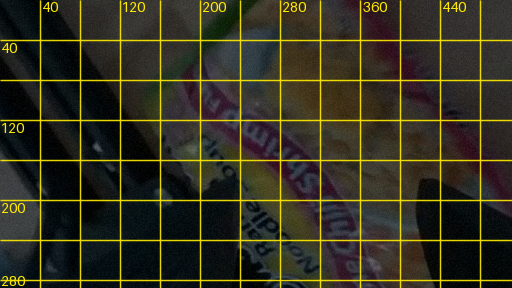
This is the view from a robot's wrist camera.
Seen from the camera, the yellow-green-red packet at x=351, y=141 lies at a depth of 5.5 inches.
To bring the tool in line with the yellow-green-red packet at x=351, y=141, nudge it right.
